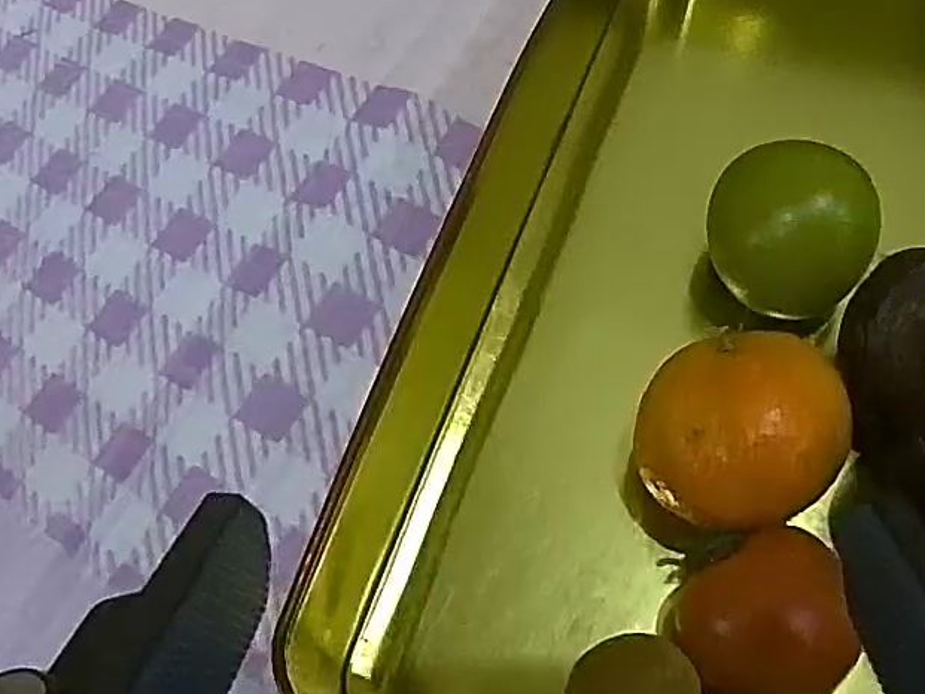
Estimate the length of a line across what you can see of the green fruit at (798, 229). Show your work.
Actual size ≈ 3.5 cm
Edges: (708, 207), (874, 249)
Size in the image = sqrt((874 - 708)^2 + (249 - 207)^2) = 171 px
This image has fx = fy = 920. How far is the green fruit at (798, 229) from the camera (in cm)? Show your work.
Distance from the camera = focal length * actual size / size in the image = 920 * 3.5 / 171 = 18.8 cm
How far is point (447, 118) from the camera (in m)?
0.23
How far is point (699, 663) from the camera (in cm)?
14.7
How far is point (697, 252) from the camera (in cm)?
20.9
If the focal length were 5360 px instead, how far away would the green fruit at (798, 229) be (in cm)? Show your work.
Distance from the camera = focal length * actual size / size in the image = 5360 * 3.5 / 171 = 109.7 cm
